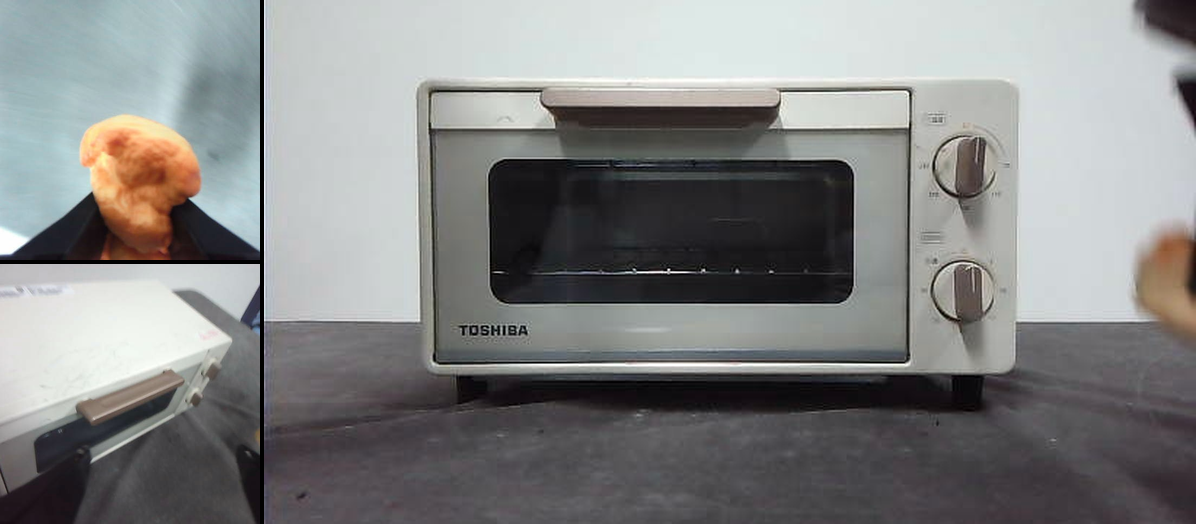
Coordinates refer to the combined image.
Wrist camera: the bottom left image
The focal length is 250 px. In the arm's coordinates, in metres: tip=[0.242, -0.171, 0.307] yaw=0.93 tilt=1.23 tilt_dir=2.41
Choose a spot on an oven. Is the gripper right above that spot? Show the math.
Oven: at (96, 356)
Where the gripper would land: (139, 517)
Offset right in the image ≈ -0.064 m
Offset up in the image ≈ 0.163 m
Image right, in the arm's axes = (cos(yaw), sin(yaw)) = (cos(0.93), sin(0.93)) = (0.598, 0.802)
Image up, in the arm's axes = (-sin(yaw), cos(yaw)) = (-0.802, 0.598)
Move = offset right · image right + offset up · image up = -0.064 · (0.598, 0.802) + 0.163 · (-0.802, 0.598) = (-0.169, 0.046) m
Goal = tip + move = (0.242, -0.171) + (-0.169, 0.046) = (0.073, -0.125) m
Distance to move = √((-0.169)² + 0.046²) = 0.175 m
Lined up (within 0.02 m)? 0.175 ≥ 0.02, so no
